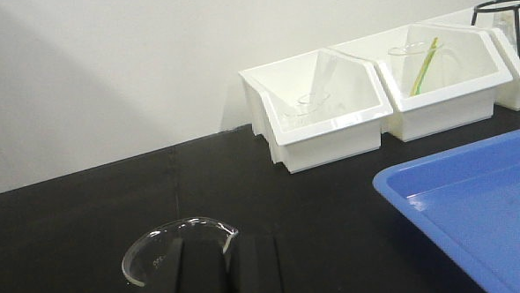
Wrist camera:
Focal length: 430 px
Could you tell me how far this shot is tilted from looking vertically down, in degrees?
Approx. 68 degrees
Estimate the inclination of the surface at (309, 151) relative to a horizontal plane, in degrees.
Approx. 80 degrees
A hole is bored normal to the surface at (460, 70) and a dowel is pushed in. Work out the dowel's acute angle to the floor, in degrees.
Approx. 13 degrees
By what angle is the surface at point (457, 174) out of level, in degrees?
Approx. 74 degrees
